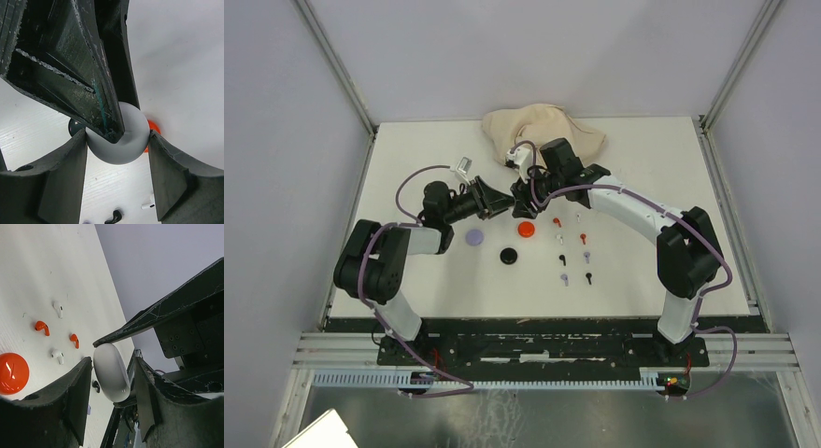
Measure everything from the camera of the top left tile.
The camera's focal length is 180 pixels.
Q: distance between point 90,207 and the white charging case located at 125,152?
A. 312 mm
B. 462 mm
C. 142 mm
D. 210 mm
D
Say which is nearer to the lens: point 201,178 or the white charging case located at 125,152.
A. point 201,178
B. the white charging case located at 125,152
A
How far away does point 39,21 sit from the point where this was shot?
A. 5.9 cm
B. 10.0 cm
B
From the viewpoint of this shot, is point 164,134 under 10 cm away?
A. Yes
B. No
B
